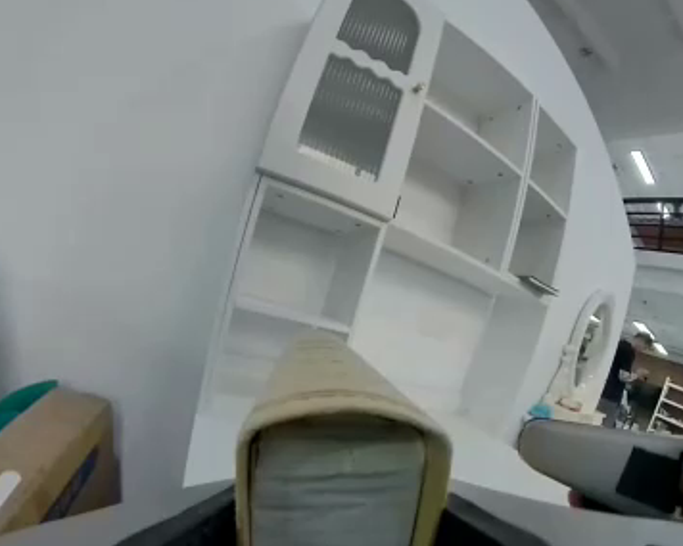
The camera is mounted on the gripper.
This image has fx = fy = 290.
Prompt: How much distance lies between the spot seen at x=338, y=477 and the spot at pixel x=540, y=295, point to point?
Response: roughly 1041 millimetres

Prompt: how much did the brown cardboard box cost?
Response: can't tell from the photo

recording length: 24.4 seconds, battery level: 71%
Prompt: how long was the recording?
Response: the recording was 24.4 seconds long.

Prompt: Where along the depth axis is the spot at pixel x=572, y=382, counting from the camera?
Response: It's roughly 1361 millimetres from the lens.

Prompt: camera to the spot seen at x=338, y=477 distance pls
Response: About 64 millimetres.

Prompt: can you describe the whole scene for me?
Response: a white shelving unit with open compartments and a ribbed glass door stands against a pale wall, and a beige object with a grey end fills the bottom of the view. there's a cardboard box with something green on the left, and an oval mirror on the right. behind that, a person in dark clothes is in a larger room with bright ceiling lights.

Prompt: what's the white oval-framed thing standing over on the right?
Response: a mirror

